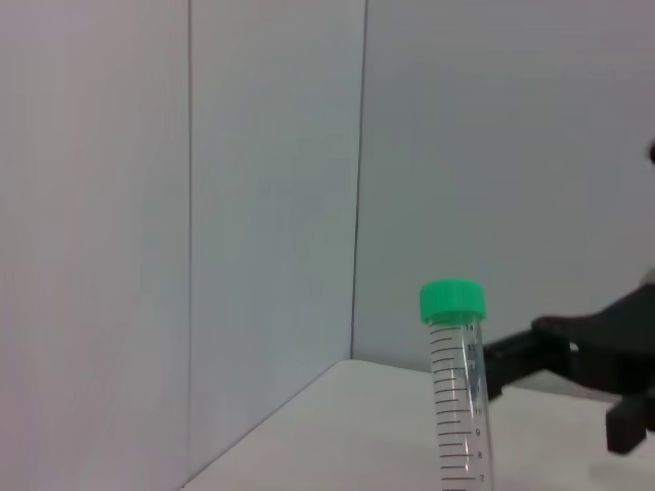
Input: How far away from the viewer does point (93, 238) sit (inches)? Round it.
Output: 17 in.
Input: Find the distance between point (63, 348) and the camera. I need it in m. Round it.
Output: 0.41 m.
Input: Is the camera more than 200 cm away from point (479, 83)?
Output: No.
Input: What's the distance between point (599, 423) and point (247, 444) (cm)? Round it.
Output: 40 cm.
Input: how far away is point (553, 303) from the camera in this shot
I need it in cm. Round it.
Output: 80 cm.
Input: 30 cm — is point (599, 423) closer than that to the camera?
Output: No.
